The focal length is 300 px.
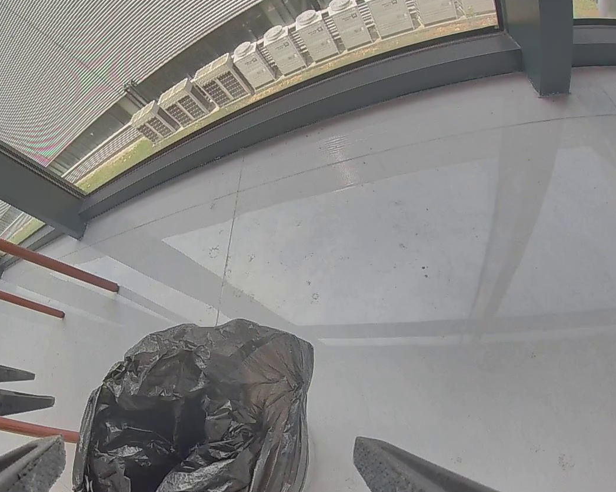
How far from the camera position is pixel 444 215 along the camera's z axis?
0.476 m

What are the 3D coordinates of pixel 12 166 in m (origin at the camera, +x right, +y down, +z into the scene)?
(-0.978, -0.332, 0.731)

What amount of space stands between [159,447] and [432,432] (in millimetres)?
326

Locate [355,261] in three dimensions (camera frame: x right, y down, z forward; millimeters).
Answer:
(75, 24, 497)

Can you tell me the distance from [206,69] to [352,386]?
27.30 inches

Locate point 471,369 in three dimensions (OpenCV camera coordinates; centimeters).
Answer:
(21.4, 14.4, 36.3)

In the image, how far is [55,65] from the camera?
533mm

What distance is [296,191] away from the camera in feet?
2.022

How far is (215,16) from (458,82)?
0.485m

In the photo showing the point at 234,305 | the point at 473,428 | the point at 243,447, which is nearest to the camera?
the point at 243,447

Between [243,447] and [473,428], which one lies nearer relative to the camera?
[243,447]

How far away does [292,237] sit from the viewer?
0.568 m

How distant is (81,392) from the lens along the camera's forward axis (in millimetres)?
592

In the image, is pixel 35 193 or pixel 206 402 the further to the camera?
pixel 35 193

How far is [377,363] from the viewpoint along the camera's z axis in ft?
1.343

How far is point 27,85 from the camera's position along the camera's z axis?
21.78 inches

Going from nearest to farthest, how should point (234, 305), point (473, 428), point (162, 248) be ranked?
point (473, 428), point (234, 305), point (162, 248)

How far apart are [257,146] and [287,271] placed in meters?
0.356

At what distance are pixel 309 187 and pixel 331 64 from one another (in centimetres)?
28.3

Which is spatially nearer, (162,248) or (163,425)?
(163,425)

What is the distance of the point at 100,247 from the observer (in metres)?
0.861

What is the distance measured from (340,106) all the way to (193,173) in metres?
0.418

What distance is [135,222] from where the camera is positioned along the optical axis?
0.822 m
